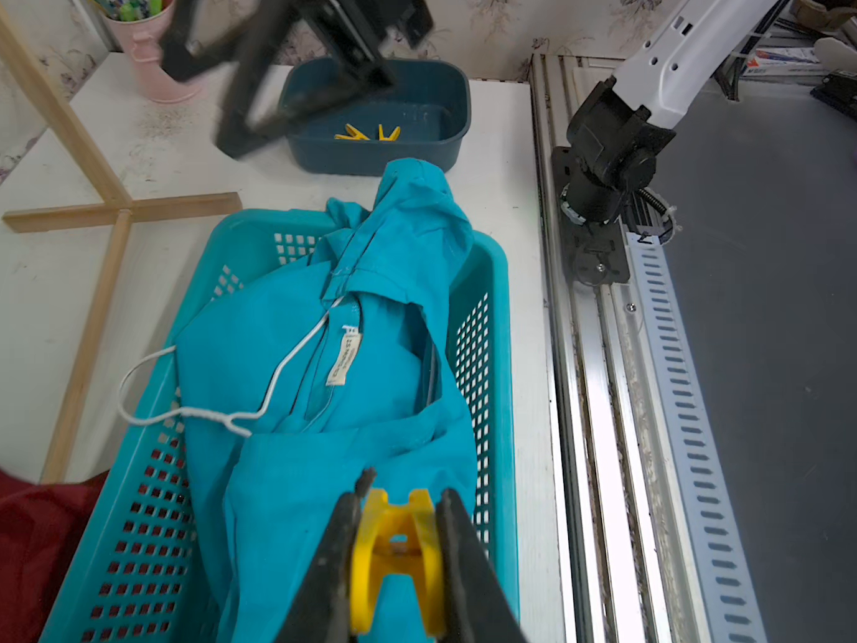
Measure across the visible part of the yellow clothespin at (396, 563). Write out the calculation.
True size ≈ 1.6 cm
Opposite edges: (350, 563), (443, 563)
Size in the image = 443 - 350 = 93 px
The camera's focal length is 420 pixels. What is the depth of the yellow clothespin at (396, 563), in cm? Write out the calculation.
Depth = focal length · true size / size in the image = 420 · 1.6 / 93 = 7.2 cm
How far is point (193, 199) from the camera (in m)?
0.509
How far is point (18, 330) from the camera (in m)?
0.443
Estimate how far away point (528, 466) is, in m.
0.376
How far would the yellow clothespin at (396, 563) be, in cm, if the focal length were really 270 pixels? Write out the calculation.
Depth = focal length · true size / size in the image = 270 · 1.6 / 93 = 4.6 cm
